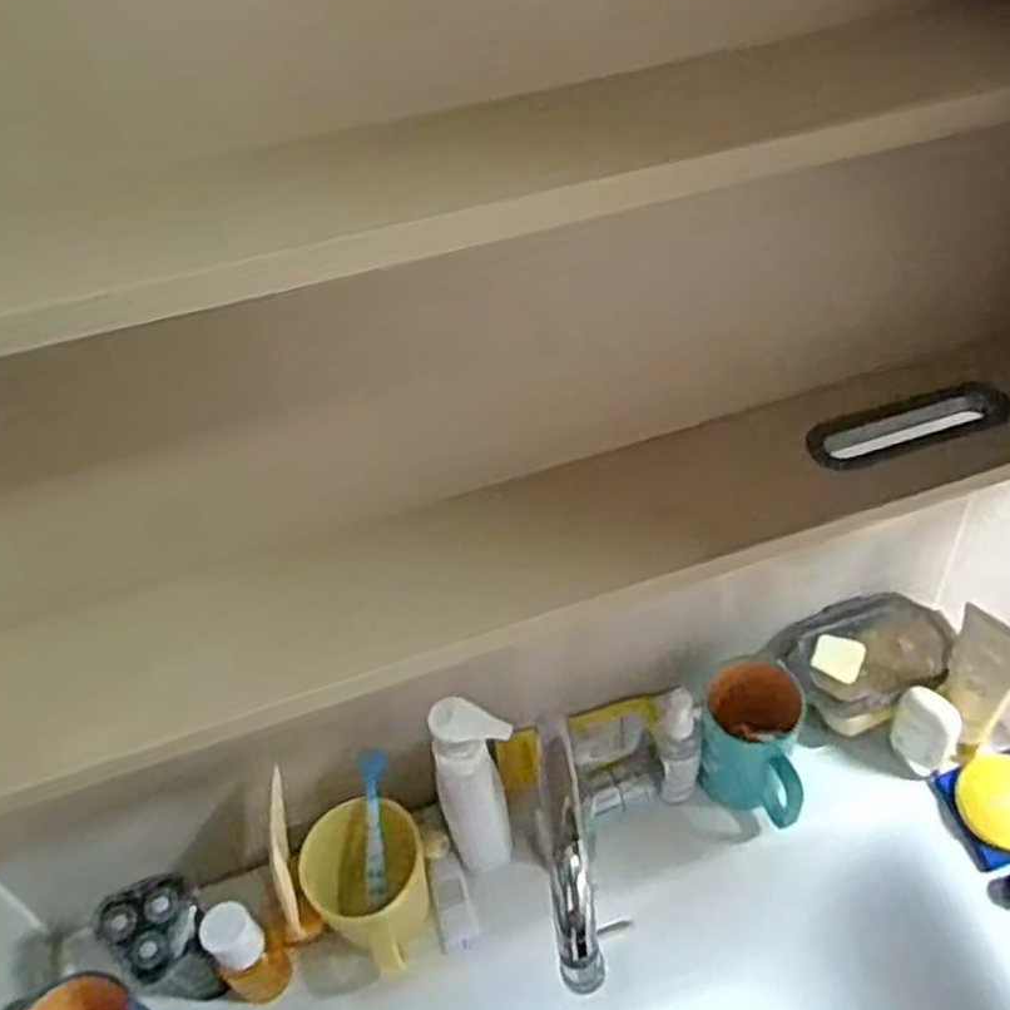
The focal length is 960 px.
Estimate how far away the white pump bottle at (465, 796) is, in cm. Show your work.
Edge pixels: (470, 701), (472, 874)
Real span: about 12.4 cm
Span in the image = sqrt((472 - 470)^2 + (874 - 701)^2) = 173 px
Distance from the camera = focal length * real span / span in the image = 960 * 12.4 / 173 = 68.8 cm
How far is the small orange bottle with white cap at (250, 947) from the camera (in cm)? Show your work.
Edge pixels: (216, 904), (276, 999)
Real span: about 8.0 cm
Span in the image = sqrt((276 - 216)^2 + (999 - 904)^2) = 112 px
Distance from the camera = focal length * real span / span in the image = 960 * 8.0 / 112 = 68.6 cm
